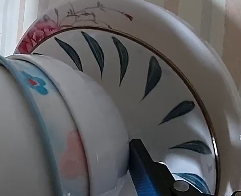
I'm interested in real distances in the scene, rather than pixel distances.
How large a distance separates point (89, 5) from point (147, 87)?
0.208ft

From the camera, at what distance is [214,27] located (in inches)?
4.92

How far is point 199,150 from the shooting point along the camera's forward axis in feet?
0.362

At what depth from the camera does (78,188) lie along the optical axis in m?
0.079

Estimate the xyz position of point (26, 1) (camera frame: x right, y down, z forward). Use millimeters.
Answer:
(-105, -112, 218)

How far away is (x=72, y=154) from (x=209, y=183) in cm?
7.9

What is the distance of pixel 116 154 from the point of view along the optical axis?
0.326 ft

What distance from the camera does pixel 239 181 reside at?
0.326 feet

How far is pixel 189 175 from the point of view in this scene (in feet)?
0.380

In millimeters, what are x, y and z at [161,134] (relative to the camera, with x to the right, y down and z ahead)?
(24, 21, 123)

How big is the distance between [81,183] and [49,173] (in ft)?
0.050

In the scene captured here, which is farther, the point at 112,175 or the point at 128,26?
the point at 128,26

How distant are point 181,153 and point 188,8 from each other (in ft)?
0.295

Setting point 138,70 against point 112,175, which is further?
point 138,70

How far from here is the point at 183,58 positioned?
0.353 ft

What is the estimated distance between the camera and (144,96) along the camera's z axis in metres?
0.125

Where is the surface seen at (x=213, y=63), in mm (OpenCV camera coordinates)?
(45, -16, 98)

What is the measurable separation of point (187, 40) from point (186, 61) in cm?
1.1

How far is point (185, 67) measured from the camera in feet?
0.354

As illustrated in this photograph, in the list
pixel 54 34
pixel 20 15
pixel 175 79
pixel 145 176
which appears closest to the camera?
pixel 145 176

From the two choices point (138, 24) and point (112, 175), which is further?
point (138, 24)

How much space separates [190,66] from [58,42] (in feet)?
0.303

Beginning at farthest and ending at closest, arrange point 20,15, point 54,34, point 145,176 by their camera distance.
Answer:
1. point 20,15
2. point 54,34
3. point 145,176
